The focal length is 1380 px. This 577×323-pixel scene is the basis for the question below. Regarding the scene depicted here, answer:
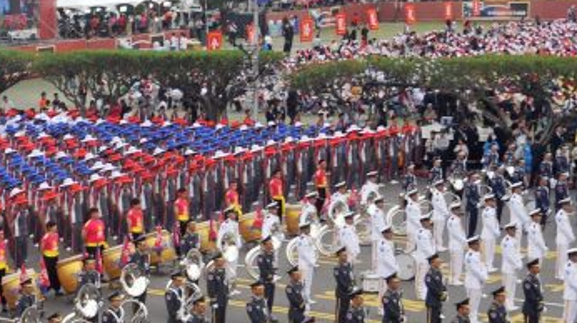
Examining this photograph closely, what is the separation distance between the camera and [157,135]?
3141 cm

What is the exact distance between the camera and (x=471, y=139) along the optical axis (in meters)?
34.0

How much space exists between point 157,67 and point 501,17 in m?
33.8

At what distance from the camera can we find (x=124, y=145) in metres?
29.1

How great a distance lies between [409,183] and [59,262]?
1152cm

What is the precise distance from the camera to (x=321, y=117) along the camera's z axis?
39.4m

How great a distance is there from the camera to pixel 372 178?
27457 millimetres

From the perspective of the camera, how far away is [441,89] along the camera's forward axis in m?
35.2

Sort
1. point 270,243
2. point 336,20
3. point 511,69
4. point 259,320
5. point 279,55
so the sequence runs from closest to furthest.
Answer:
point 259,320
point 270,243
point 511,69
point 279,55
point 336,20

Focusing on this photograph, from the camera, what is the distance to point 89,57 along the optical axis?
41296 millimetres

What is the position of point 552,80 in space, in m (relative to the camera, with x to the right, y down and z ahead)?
(6.59, -2.02, 35.31)

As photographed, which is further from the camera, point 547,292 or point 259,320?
point 547,292

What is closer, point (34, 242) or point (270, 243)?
point (270, 243)

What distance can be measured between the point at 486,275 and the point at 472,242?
0.56 m

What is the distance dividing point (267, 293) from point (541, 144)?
46.1ft

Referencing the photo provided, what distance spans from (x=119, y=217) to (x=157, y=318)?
4.77 metres

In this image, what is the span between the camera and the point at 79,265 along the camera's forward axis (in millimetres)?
22217

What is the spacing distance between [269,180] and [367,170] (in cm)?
379

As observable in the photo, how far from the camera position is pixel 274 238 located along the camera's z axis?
23069 mm

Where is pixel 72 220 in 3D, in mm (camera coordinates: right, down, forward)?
(-3895, 1068, 24634)

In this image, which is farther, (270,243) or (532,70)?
(532,70)

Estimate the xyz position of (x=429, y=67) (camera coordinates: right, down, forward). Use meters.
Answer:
(3.52, -2.37, 35.19)

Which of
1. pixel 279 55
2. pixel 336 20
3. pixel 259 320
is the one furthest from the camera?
pixel 336 20
